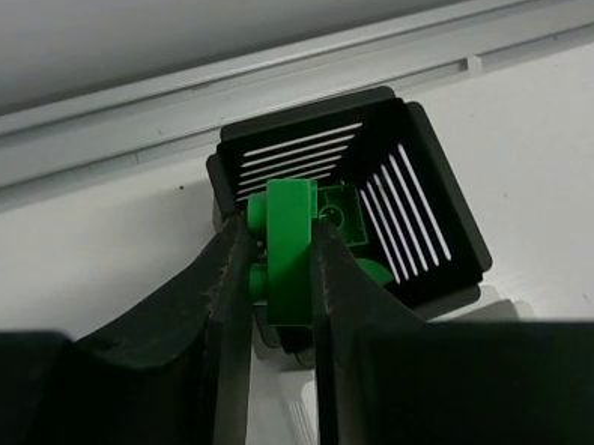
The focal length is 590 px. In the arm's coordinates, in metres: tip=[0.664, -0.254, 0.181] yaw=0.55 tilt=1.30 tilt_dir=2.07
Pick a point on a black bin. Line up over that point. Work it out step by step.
Black bin: at (367, 139)
Going straight down, the gripper lands at: (284, 234)
Error right in the image ≈ 0.045 m
Error up in the image ≈ 0.070 m
Image right, in the arm's axes = (cos(yaw), sin(yaw)) = (cos(0.55), sin(0.55)) = (0.853, 0.523)
Image up, in the arm's axes = (-sin(yaw), cos(yaw)) = (-0.523, 0.853)
Move = error right × image right + error up × image up = 0.045 × (0.853, 0.523) + 0.070 × (-0.523, 0.853) = (0.002, 0.083) m
New position = tip + move = (0.664, -0.254) + (0.002, 0.083) = (0.666, -0.171) m
Distance to move = √(0.002² + 0.083²) = 0.083 m
Lined up before the move (within 0.02 m)? 0.083 ≥ 0.02, so no
